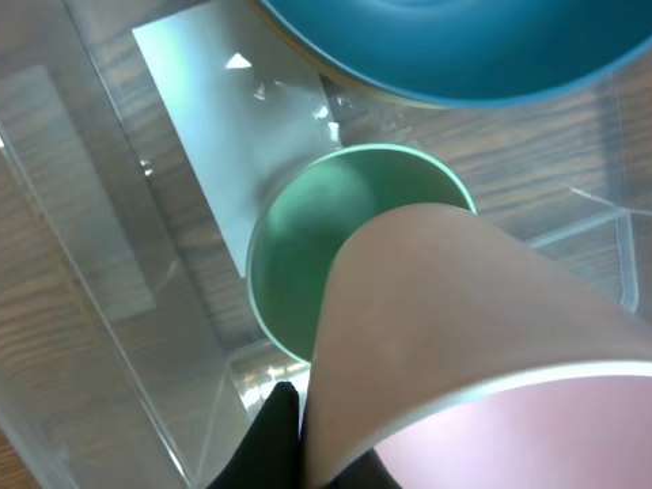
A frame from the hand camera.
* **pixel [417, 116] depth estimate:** 22.4 cm
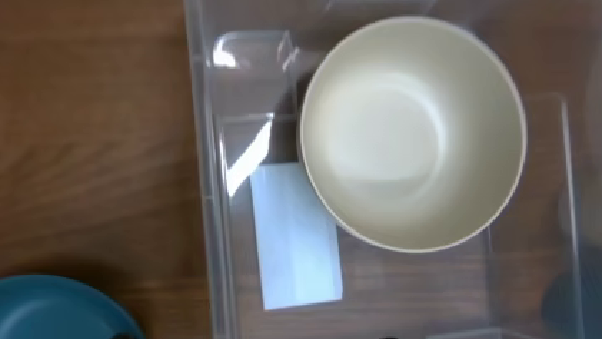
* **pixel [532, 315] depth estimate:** 41.4 cm
